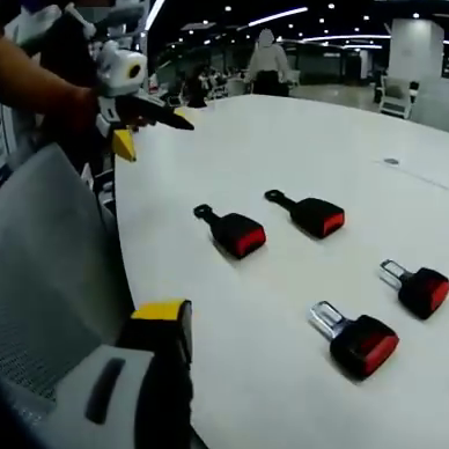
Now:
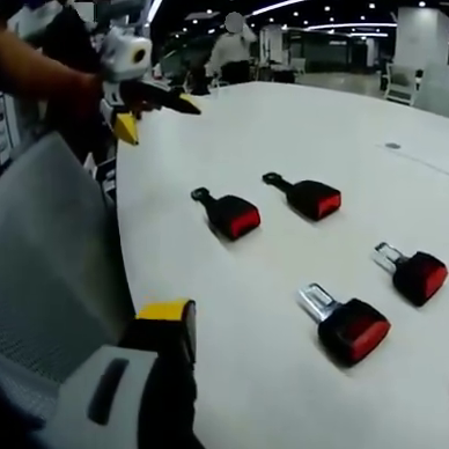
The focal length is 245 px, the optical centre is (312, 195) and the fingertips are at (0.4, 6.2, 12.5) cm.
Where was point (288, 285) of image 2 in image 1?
[297, 303]
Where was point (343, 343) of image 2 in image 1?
[356, 358]
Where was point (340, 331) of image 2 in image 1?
[352, 347]
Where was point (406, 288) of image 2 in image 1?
[412, 303]
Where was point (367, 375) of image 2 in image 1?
[377, 387]
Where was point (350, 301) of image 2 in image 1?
[359, 318]
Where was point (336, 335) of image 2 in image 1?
[348, 350]
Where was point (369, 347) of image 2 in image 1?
[380, 361]
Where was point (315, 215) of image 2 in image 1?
[320, 233]
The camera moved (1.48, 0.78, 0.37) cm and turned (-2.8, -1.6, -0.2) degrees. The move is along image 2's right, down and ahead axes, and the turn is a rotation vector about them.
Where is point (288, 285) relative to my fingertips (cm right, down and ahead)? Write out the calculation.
Match in image 1: (297, 303)
Lens distortion: small
With the camera's turn undone = (297, 303) rotated by (2.8, 1.6, 0.2) degrees = (304, 289)
Shift in x = 304 − 288 = 16 px
Pixels from centre = 304 − 312 = -8 px
Depth = (focal length × move right − pixels from centre × move ahead) ÷ shift = (245 × 1.48 − (-8) × 0.37) ÷ 16 = (362.6 − (-2.96)) ÷ 16 = 365.56 ÷ 16 = 22.8 cm
Right of the camera ≈ -2.4 cm
Down from the camera ≈ 8.8 cm
Offset = (right, down, depth) − fingertips = (-2.4, 8.8, 22.8) − (0.4, 6.2, 12.5) = (-2.8, 2.6, 10.3) cm
Between the fingers? no
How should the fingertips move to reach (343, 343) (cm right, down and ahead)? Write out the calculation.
Match in image 1: (356, 358)
Lens distortion: too large to triangulate
Estimated depth ≈ 16.2 cm
Right of the camera ≈ 2.3 cm
Down from the camera ≈ 11.3 cm
Offset = (right, down, depth) − fingertips = (2.3, 11.3, 16.2) − (0.4, 6.2, 12.5) = (1.9, 5.1, 3.7) cm
Between the fingers? no
